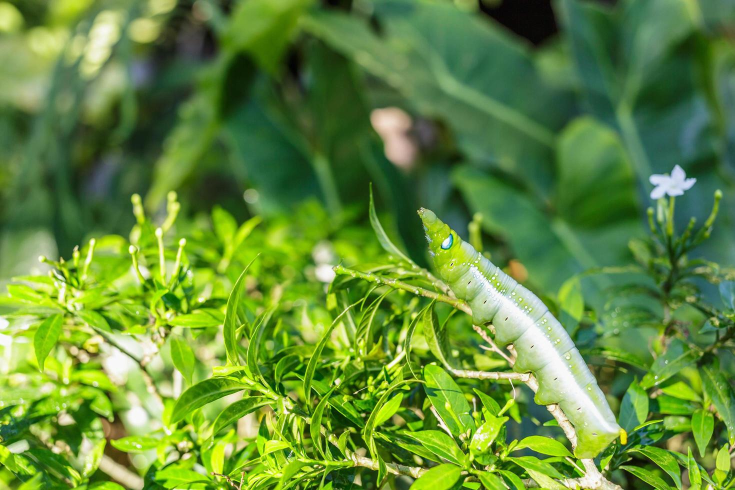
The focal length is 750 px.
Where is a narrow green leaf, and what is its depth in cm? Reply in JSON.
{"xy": [233, 318], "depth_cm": 18.8}
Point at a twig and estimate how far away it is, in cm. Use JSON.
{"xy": [404, 287], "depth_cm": 19.0}
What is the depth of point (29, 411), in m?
0.209
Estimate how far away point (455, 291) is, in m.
0.192
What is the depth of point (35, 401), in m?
0.213
